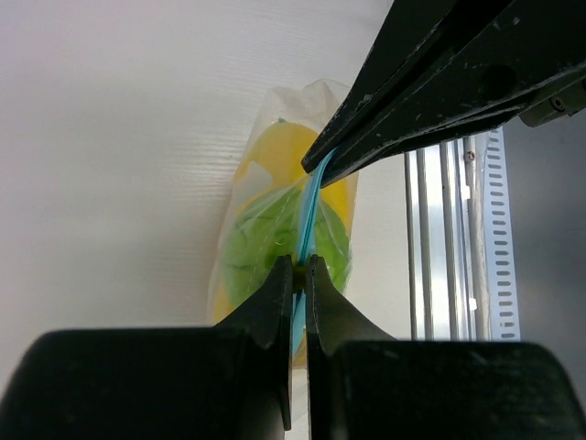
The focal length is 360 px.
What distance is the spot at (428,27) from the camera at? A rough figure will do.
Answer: about 9 cm
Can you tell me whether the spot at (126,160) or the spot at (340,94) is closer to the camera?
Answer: the spot at (126,160)
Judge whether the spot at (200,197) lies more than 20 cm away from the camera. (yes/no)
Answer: yes
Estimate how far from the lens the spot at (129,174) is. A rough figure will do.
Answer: about 29 cm
